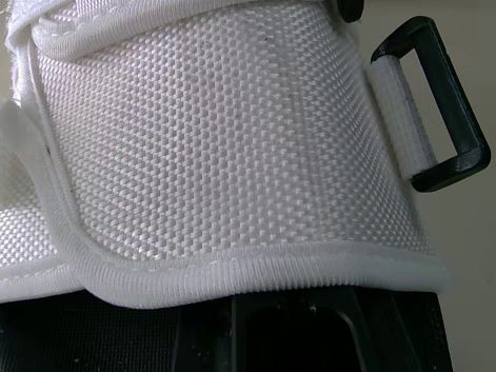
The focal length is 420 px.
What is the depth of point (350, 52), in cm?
8.5
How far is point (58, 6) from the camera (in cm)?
8.5
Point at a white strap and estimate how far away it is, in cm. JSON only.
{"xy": [413, 151], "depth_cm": 9.3}
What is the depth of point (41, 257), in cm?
7.5
